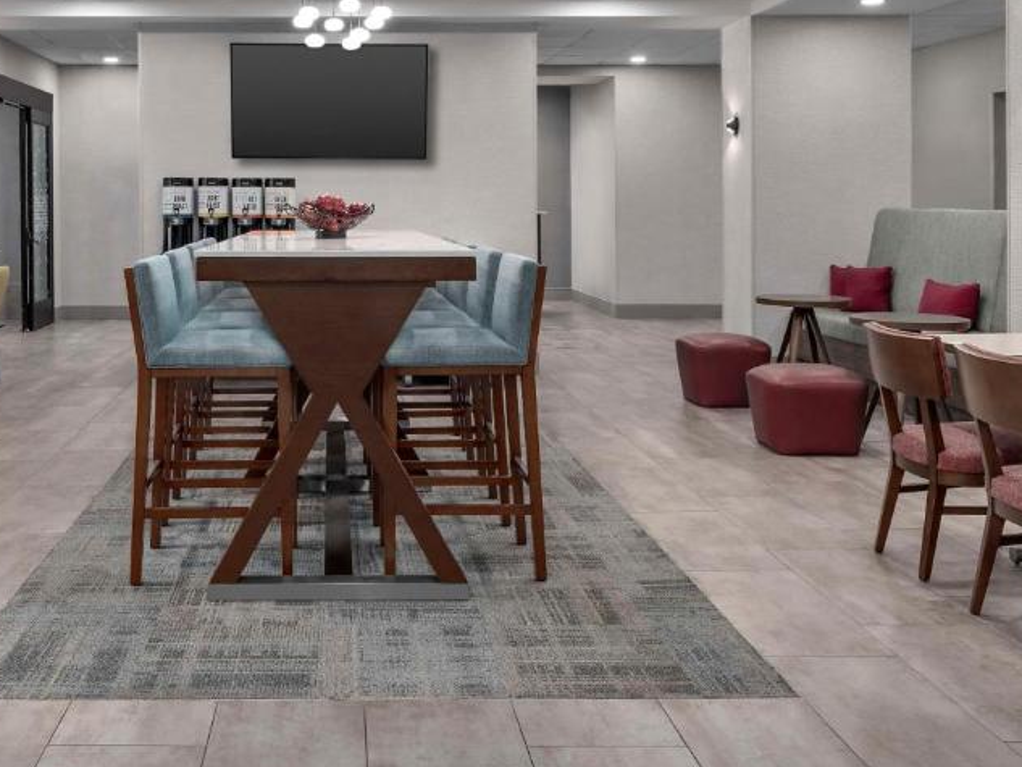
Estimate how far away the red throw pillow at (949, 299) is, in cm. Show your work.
Opposite edges: (921, 291), (980, 306)
Real size ≈ 37.3 cm
Size in the image = sqrt((980 - 921)^2 + (306 - 291)^2) = 61 px
Focal length ≈ 1250 px
Depth = focal length * real size / size in the image = 1250 * 37.3 / 61 = 764.3 cm
